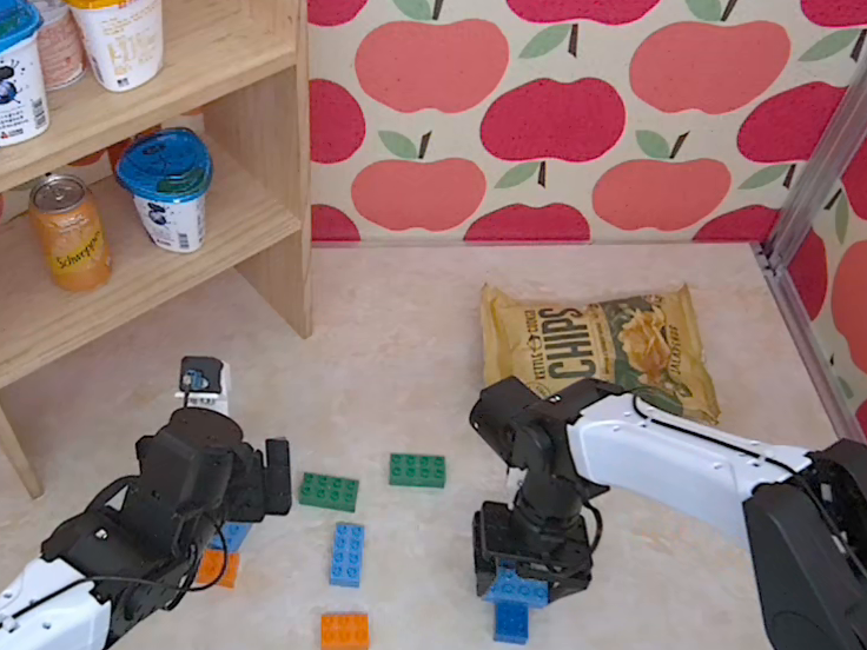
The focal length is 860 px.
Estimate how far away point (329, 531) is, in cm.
95.8
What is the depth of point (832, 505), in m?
0.551
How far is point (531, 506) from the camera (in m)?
0.785
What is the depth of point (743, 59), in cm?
105.4
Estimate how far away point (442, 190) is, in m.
1.207
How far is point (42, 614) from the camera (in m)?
0.534
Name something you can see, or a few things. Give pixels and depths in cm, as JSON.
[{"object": "orange square lego brick", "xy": [339, 631], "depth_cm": 87.1}, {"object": "wooden two-tier shelf", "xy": [237, 85], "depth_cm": 78.5}, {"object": "orange soda can", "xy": [68, 226], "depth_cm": 81.8}, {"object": "orange lid yogurt cup", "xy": [124, 46], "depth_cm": 72.2}, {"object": "pink yogurt cup behind", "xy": [68, 70], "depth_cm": 76.0}]
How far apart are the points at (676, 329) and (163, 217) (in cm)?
64.2
